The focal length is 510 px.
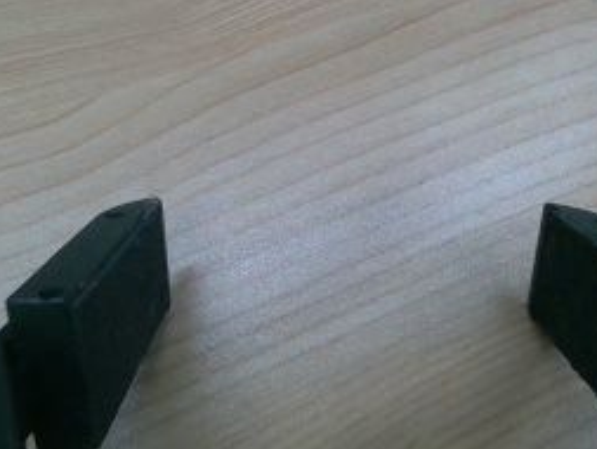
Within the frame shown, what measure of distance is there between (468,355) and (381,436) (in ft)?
0.084

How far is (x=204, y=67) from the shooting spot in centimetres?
14.8

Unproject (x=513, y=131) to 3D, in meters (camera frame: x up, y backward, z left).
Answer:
(0.026, -0.139, -0.059)

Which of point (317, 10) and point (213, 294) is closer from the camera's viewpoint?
point (213, 294)

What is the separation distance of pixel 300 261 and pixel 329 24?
3.12 inches

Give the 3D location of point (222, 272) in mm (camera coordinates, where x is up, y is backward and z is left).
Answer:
(-11, -118, 17)

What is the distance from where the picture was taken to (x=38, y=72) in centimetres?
14.5

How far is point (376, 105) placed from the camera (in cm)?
14.2

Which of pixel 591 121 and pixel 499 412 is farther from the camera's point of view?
pixel 591 121

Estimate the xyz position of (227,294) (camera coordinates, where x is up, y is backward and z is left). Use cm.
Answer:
(-1.6, -11.6, 1.6)

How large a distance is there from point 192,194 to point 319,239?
0.034 m

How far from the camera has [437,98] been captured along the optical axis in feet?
0.470

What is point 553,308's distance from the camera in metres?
0.088

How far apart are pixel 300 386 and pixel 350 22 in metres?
0.109

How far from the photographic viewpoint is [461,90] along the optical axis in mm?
145

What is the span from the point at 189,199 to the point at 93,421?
69mm

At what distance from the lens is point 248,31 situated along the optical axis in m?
0.154

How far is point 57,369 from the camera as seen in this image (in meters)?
0.062

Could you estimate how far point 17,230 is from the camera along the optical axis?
0.122 m

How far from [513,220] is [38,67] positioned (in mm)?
138

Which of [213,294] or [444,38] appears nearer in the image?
[213,294]
